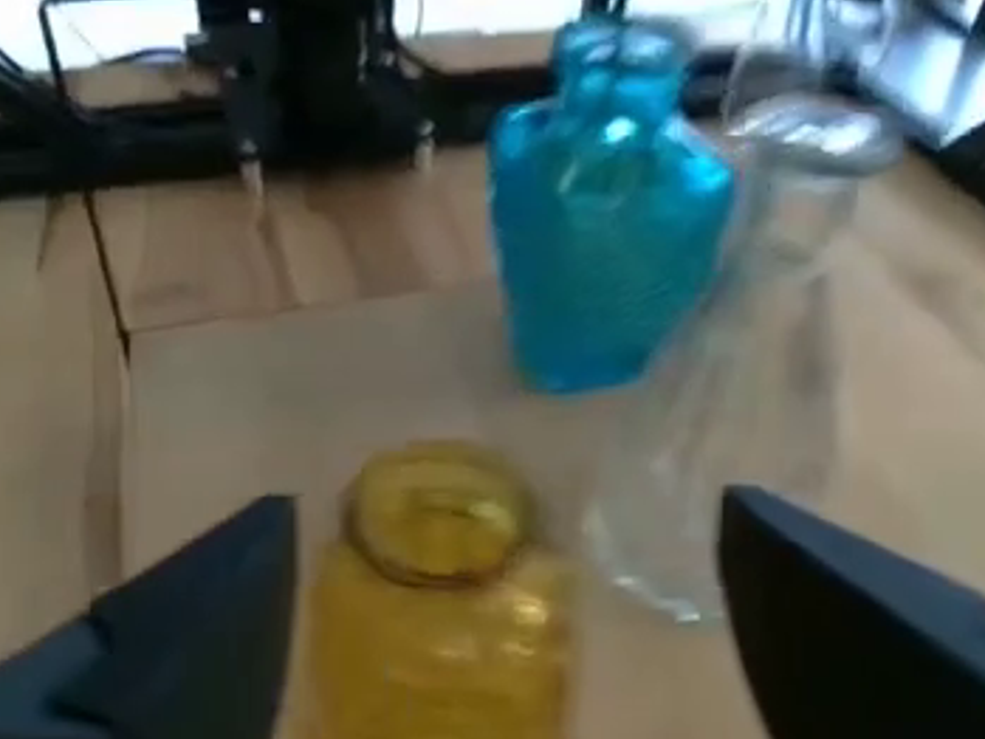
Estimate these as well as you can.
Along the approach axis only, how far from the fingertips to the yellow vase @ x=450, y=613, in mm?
40mm
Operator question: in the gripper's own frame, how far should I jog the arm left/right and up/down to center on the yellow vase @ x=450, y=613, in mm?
left by 6mm; down by 40mm
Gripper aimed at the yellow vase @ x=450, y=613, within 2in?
yes
